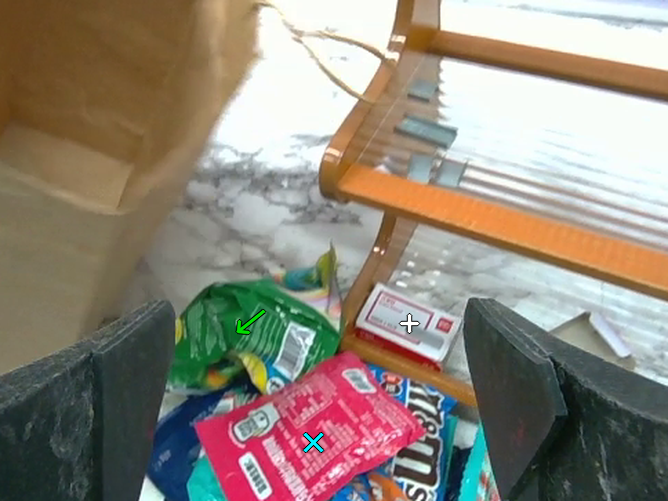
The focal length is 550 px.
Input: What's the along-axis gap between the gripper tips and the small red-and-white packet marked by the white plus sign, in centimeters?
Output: 12.1cm forward.
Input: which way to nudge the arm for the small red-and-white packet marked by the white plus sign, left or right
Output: For the small red-and-white packet marked by the white plus sign, it's right.
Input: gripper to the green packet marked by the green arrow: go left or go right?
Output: Confirmed: left.
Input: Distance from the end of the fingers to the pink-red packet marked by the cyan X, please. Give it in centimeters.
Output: It measures 16.5cm.
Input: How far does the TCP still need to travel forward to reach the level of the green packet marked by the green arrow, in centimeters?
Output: The green packet marked by the green arrow is 8.8cm ahead.
